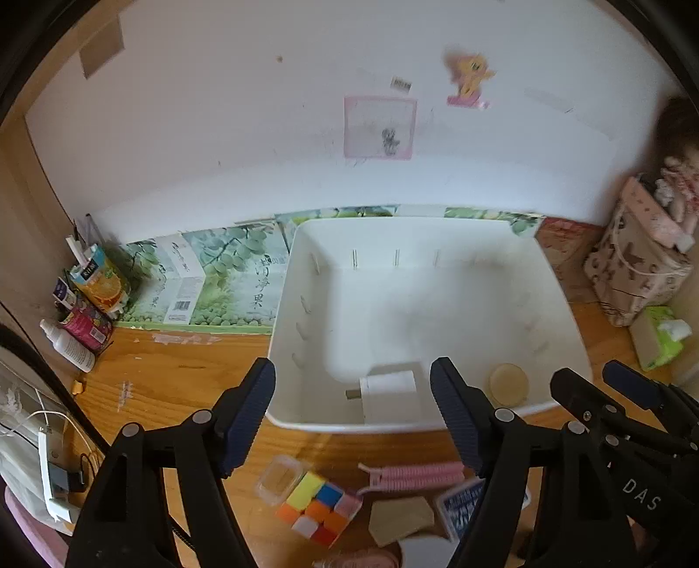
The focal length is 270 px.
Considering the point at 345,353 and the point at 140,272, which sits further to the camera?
the point at 140,272

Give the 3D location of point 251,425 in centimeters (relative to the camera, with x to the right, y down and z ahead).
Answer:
(-3.6, 4.8, 8.4)

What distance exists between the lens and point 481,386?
0.27m

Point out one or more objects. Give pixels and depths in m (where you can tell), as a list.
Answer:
- white charger block [391, 393]: 0.247 m
- pink comb [415, 476]: 0.204 m
- white plastic bin [437, 236]: 0.339 m
- colourful cube puzzle [321, 509]: 0.165 m
- small clear box [280, 479]
- round tan disc [508, 385]: 0.252 m

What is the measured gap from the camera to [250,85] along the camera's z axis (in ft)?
0.63

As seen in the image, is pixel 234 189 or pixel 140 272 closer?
pixel 234 189

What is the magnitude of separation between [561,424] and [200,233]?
544 millimetres

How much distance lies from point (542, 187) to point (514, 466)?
0.35m

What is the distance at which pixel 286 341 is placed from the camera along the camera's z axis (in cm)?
26.3

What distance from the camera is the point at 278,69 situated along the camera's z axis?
0.18 m

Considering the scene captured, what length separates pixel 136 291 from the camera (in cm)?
39.9

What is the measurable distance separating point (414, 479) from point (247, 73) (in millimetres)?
418

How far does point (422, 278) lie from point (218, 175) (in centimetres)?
30.2

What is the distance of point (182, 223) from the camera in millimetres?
321

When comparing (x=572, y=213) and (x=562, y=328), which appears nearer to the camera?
(x=562, y=328)

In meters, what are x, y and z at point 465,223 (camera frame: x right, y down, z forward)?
(0.151, -0.090, 0.319)

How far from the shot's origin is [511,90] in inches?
7.11

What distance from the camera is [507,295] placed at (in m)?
0.34
